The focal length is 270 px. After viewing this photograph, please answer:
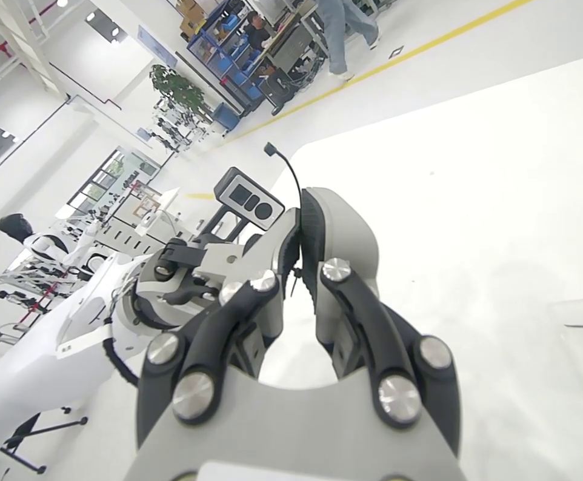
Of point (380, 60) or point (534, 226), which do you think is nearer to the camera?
point (534, 226)

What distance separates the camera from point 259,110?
459.4cm

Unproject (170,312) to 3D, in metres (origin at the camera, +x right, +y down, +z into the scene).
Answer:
(-0.088, 0.051, 0.209)

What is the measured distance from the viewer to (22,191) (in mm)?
4950

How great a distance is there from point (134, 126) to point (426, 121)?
6.653 m

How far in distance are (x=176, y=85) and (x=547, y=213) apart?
5747mm

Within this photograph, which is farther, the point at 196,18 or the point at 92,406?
the point at 196,18

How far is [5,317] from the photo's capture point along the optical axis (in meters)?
4.283

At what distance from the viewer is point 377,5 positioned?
311.0 cm

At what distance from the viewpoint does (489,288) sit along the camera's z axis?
0.937ft

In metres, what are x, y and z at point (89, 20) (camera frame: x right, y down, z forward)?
(-3.954, -4.333, 4.884)

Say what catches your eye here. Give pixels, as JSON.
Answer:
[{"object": "zip tie", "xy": [271, 149]}]

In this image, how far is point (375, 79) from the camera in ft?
7.381

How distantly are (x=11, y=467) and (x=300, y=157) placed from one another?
4681mm

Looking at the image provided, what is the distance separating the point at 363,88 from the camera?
232.7 cm

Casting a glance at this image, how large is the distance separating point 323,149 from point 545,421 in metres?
0.653

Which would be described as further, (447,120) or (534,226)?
(447,120)

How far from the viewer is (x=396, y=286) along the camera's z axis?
0.365m
